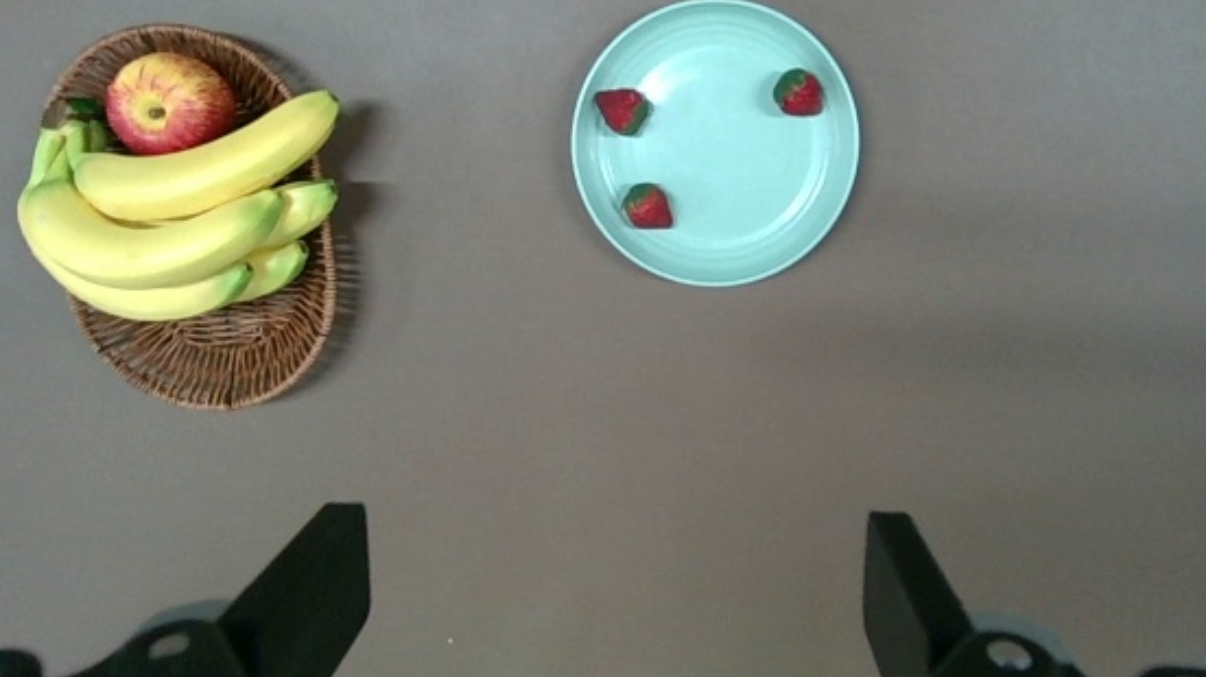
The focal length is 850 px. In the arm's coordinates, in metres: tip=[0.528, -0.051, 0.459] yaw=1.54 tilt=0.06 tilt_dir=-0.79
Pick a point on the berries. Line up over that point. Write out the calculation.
Berries: at (621, 108)
Going straight down, the gripper lands at: (682, 246)
Offset right in the image ≈ -0.040 m
Offset up in the image ≈ 0.099 m
Image right, in the arm's axes = (cos(yaw), sin(yaw)) = (cos(1.54), sin(1.54)) = (0.031, 1.000)
Image up, in the arm's axes = (-sin(yaw), cos(yaw)) = (-1.000, 0.031)
Move = offset right × image right + offset up × image up = -0.040 × (0.031, 1.000) + 0.099 × (-1.000, 0.031) = (-0.100, -0.037) m
Target = tip + move = (0.528, -0.051) + (-0.100, -0.037) = (0.428, -0.088) m
Distance to move = √((-0.100)² + (-0.037)²) = 0.107 m
Lined up before moving (within 0.02 m)? 0.107 ≥ 0.02, so no
